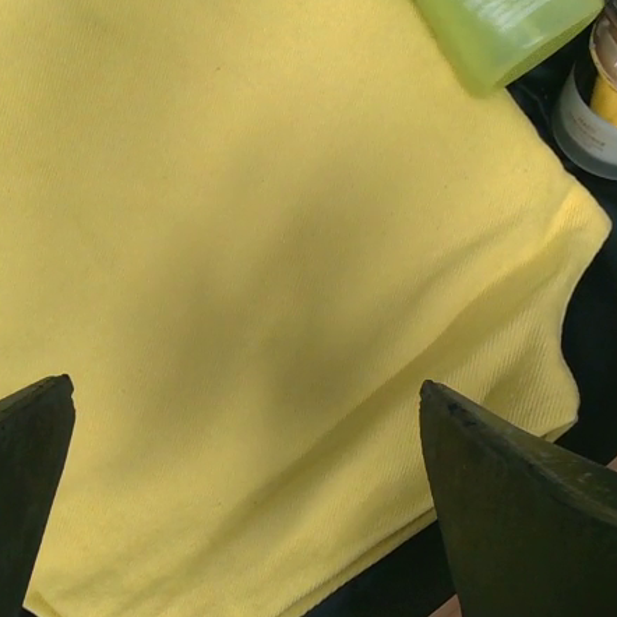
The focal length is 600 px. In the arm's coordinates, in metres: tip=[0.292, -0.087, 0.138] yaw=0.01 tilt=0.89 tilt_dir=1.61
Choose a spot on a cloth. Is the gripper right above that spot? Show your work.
Cloth: at (172, 190)
Where the gripper would land: (260, 365)
Error right in the picture ≈ -0.035 m
Error up in the picture ≈ 0.066 m
Picture right, in the arm's axes = (cos(yaw), sin(yaw)) = (cos(0.01), sin(0.01)) = (1.000, 0.010)
Picture up, in the arm's axes = (-sin(yaw), cos(yaw)) = (-0.010, 1.000)
Move = error right × picture right + error up × picture up = -0.035 × (1.000, 0.010) + 0.066 × (-0.010, 1.000) = (-0.036, 0.066) m
Goal = tip + move = (0.292, -0.087) + (-0.036, 0.066) = (0.256, -0.021) m
Length of the move = √((-0.036)² + 0.066²) = 0.075 m
Lined up (within 0.02 m)? 0.075 ≥ 0.02, so no
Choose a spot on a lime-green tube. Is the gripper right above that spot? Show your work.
Lime-green tube: at (501, 23)
Where the gripper would land: (260, 365)
Error right in the picture ≈ 0.082 m
Error up in the picture ≈ 0.119 m
Picture right, in the arm's axes = (cos(yaw), sin(yaw)) = (cos(0.01), sin(0.01)) = (1.000, 0.010)
Picture up, in the arm's axes = (-sin(yaw), cos(yaw)) = (-0.010, 1.000)
Move = error right × picture right + error up × picture up = 0.082 × (1.000, 0.010) + 0.119 × (-0.010, 1.000) = (0.081, 0.120) m
Goal = tip + move = (0.292, -0.087) + (0.081, 0.120) = (0.373, 0.033) m
Length of the move = √(0.081² + 0.120²) = 0.145 m
Lined up (within 0.02 m)? 0.145 ≥ 0.02, so no
